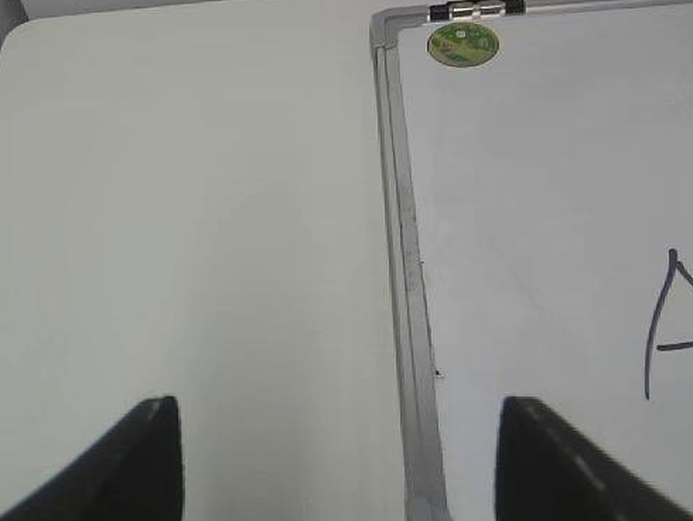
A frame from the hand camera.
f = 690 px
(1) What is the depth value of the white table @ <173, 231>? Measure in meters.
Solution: Looks like 0.476 m.
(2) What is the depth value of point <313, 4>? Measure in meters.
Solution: Looks like 0.623 m.
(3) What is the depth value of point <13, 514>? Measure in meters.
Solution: Looks like 0.080 m.
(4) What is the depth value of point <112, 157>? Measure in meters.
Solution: Looks like 0.522 m.
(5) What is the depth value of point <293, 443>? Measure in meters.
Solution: Looks like 0.381 m.
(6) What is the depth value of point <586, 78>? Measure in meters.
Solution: Looks like 0.536 m.
